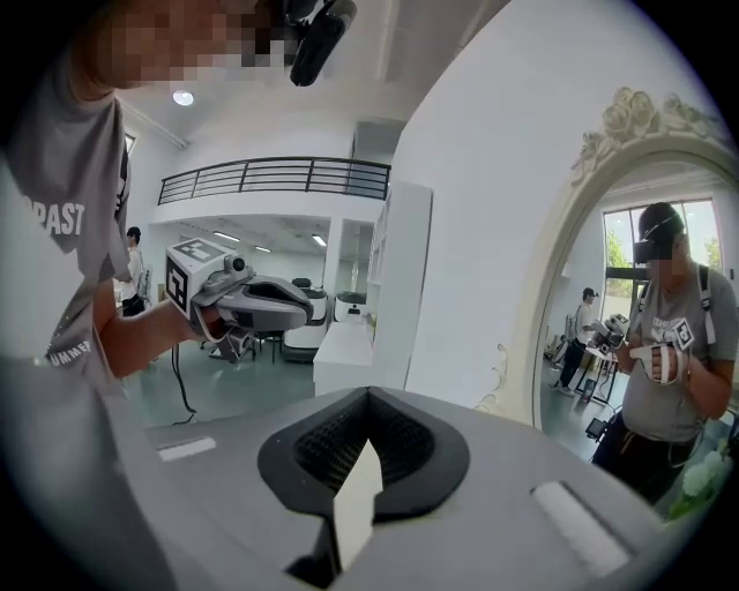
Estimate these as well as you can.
depth excess of the spot at (x=446, y=271) over the spot at (x=480, y=316) ... 28.4 cm
proximity winner the spot at (x=461, y=327) vs the spot at (x=507, y=219) ... the spot at (x=507, y=219)
the spot at (x=442, y=334) depth (from camera) ... 70.4 cm
the spot at (x=385, y=331) observed depth ... 113.2 cm
the spot at (x=525, y=292) camera depth ... 31.6 cm
straight-line distance the spot at (x=507, y=219) to the spot at (x=525, y=292) ... 20.6 cm
